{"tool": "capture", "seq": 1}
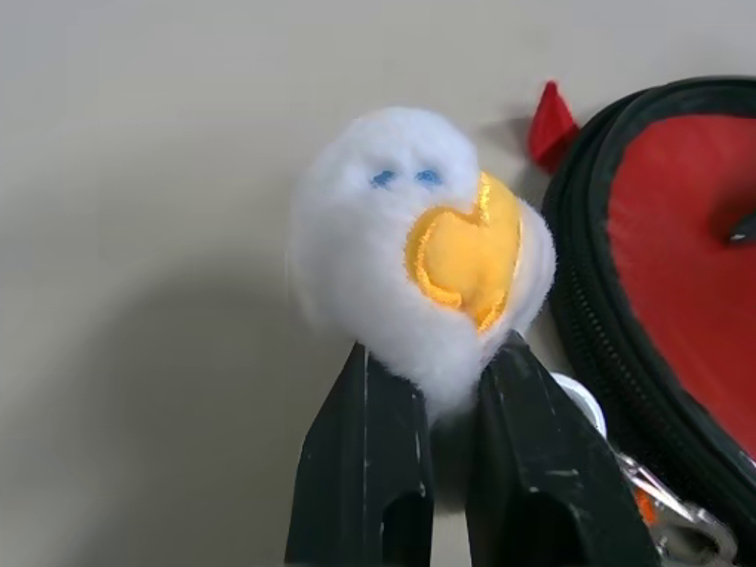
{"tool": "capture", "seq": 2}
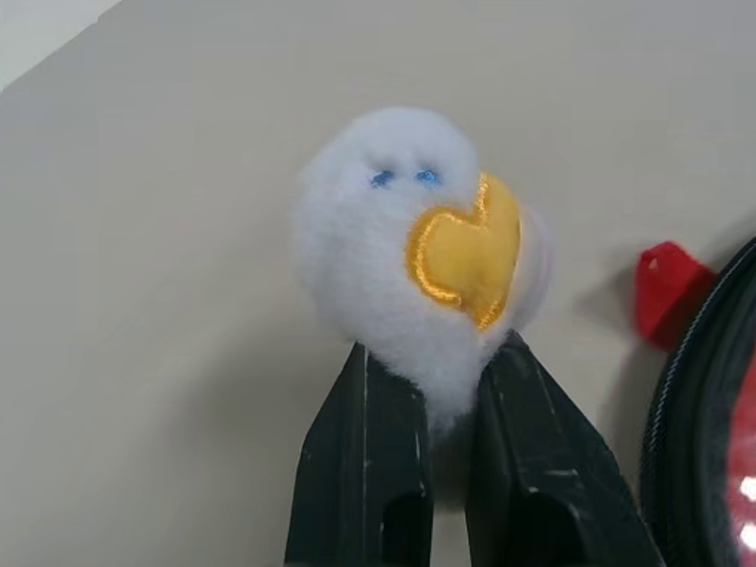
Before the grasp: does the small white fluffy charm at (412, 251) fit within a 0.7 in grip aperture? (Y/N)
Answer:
N
